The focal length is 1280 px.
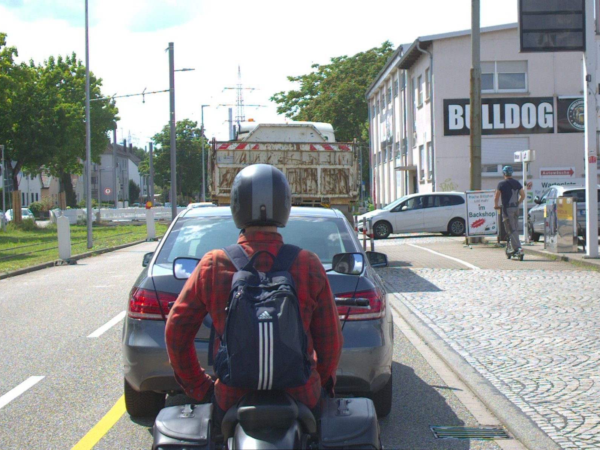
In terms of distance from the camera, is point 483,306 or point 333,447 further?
point 483,306

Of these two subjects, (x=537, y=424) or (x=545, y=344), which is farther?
(x=545, y=344)

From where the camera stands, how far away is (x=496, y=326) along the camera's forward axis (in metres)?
14.8

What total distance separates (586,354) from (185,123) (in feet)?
194

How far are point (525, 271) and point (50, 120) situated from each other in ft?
176

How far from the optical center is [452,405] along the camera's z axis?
31.6 ft

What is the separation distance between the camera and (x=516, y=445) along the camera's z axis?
8.25 meters

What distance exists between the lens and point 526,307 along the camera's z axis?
16983 millimetres

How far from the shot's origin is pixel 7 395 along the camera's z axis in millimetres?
10091

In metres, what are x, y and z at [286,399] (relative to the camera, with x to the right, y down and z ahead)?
(-0.05, 0.62, 4.62)

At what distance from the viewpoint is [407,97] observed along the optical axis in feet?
223

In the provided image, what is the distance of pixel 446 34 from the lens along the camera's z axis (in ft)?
161

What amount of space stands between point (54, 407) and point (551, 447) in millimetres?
3744

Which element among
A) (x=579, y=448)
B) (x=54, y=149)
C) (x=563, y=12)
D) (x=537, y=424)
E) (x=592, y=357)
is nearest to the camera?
(x=579, y=448)

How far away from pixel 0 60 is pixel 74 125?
16.0 metres

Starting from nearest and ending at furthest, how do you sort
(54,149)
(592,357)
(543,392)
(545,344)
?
(543,392)
(592,357)
(545,344)
(54,149)

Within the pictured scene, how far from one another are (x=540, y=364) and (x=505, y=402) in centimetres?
203

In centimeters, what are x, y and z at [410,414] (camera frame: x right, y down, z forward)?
(79, 135, 924)

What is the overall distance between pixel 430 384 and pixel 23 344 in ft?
16.7

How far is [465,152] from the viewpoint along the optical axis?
49517mm

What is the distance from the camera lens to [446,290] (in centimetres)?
2053

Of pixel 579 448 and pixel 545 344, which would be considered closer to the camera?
pixel 579 448

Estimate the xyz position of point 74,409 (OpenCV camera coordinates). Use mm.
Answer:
(-1650, 1339, 9403)
